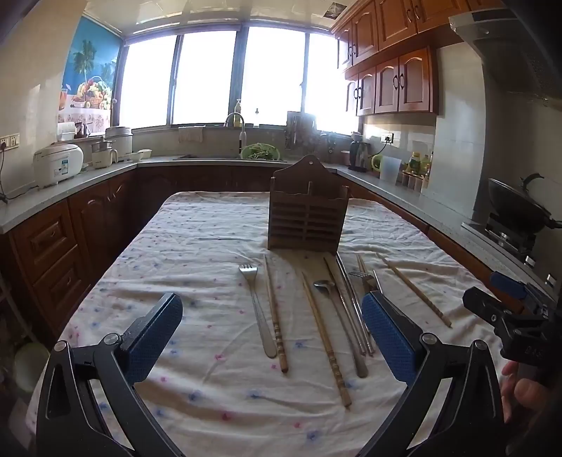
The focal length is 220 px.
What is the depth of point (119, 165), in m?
1.202
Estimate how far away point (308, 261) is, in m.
0.399
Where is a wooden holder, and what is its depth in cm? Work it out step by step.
Location: (309, 199)
Edges: (270, 200), (346, 206)
Size in pixels = √((346 - 270)² + (206 - 200)²) = 76 px
True size ≈ 14.4 cm
Depth = focal length × true size / size in pixels = 220 × 14.4 / 76 = 41.7 cm
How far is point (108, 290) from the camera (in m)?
0.252
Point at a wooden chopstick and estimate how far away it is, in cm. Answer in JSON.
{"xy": [283, 364], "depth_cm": 19.0}
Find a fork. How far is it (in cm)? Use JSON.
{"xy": [248, 272], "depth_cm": 33.2}
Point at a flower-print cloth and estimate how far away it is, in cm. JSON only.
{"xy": [221, 399], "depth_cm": 14.5}
